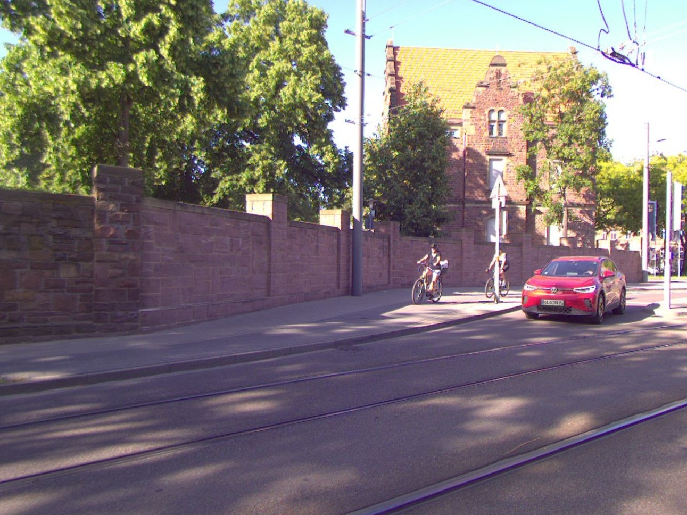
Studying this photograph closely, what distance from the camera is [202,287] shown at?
1082 centimetres

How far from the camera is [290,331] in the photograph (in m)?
9.39

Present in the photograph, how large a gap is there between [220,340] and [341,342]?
211 centimetres

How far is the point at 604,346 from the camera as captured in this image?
9.08 m

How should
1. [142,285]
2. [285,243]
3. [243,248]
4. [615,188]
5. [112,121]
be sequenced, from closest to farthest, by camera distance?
[142,285]
[243,248]
[285,243]
[112,121]
[615,188]

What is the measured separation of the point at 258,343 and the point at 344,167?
28324 mm

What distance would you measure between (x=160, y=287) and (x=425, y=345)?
16.2 ft

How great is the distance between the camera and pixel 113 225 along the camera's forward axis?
29.7 ft

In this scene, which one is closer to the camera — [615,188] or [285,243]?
[285,243]

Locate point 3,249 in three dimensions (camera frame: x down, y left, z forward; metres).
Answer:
(-0.11, 5.24, 8.28)

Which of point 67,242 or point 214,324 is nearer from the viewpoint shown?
point 67,242

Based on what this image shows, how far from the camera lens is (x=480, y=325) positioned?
38.3 ft

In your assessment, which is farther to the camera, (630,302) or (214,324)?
(630,302)

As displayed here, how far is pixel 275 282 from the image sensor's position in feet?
43.2

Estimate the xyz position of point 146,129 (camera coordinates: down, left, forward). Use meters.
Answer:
(-4.89, 7.78, 21.02)

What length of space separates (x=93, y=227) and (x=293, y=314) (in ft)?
14.2

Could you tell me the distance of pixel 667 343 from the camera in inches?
364

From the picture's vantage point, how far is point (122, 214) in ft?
29.6

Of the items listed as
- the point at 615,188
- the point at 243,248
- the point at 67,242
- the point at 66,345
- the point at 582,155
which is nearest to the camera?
the point at 66,345

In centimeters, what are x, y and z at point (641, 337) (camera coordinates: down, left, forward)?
(150, -584, 1006)

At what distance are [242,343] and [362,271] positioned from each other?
10771 millimetres

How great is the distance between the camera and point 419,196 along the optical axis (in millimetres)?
25450

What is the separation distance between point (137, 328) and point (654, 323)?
11346mm
